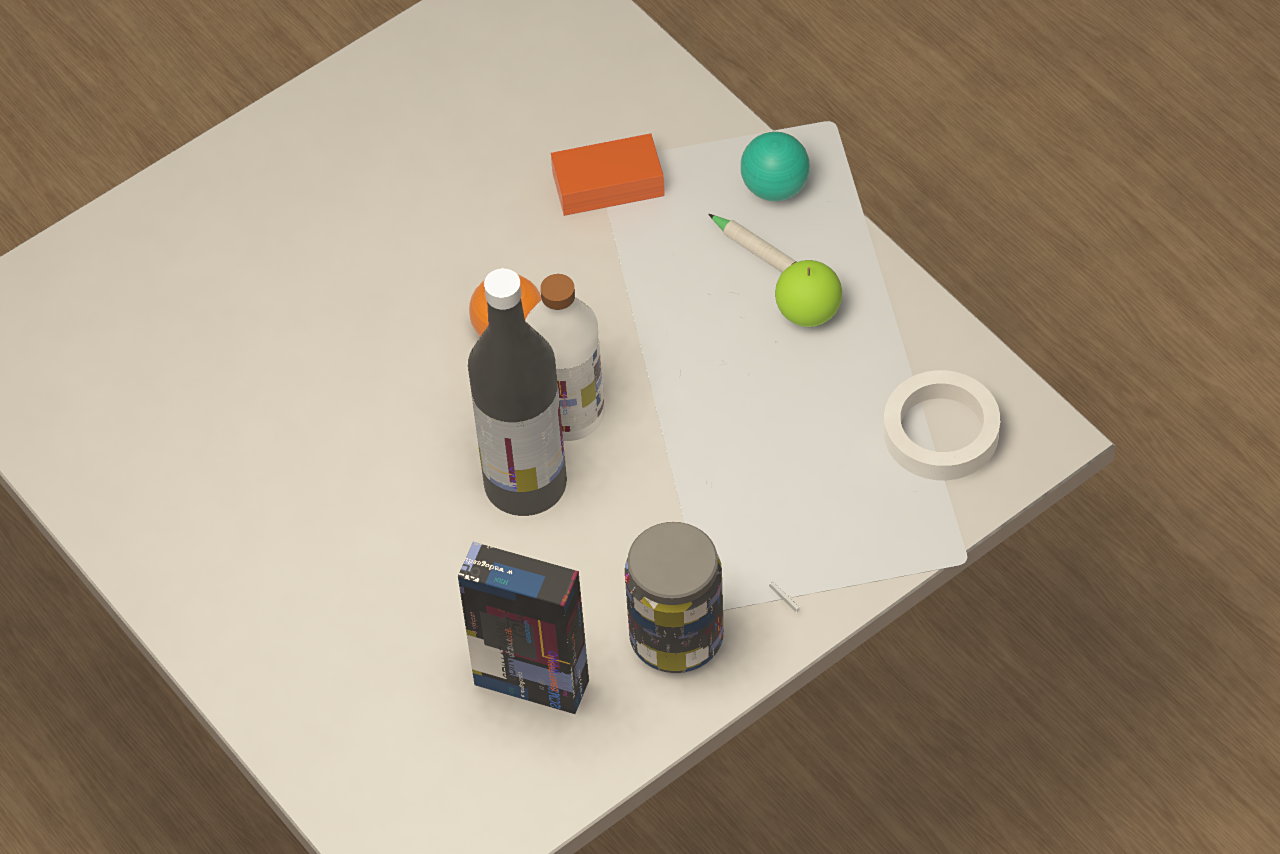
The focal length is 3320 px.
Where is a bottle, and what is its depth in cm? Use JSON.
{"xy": [572, 354], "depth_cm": 293.8}
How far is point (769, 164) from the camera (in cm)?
314.4
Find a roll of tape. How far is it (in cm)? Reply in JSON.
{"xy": [946, 390], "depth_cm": 304.7}
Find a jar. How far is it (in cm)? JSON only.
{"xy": [674, 597], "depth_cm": 280.0}
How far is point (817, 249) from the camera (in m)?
3.161
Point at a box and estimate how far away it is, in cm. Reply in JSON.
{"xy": [607, 174], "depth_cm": 317.9}
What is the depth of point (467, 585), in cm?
276.2
